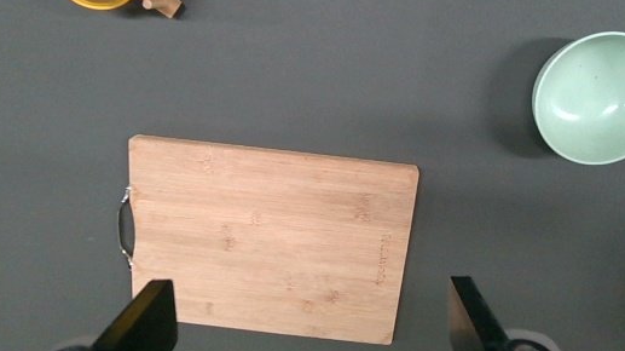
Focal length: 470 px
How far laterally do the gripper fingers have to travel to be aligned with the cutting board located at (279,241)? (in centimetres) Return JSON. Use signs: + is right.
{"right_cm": -6.5}
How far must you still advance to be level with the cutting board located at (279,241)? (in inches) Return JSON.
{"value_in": 15.0}
